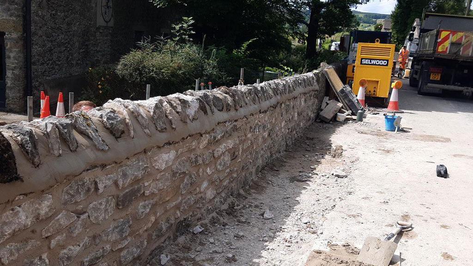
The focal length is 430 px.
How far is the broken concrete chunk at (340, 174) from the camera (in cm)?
675.0
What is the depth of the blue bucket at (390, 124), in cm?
1025.8
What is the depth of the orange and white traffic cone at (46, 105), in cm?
676.4
